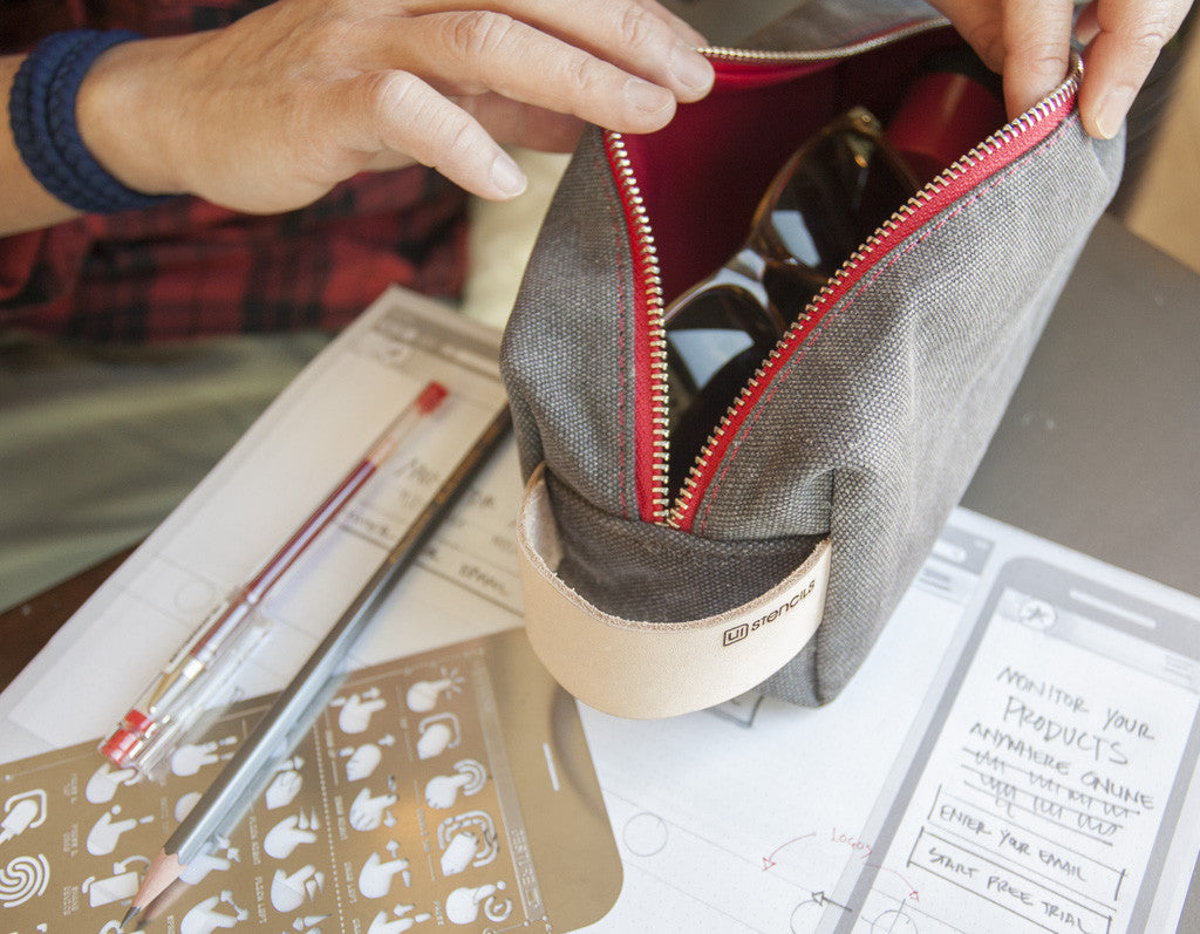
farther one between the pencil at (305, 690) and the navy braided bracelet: The navy braided bracelet
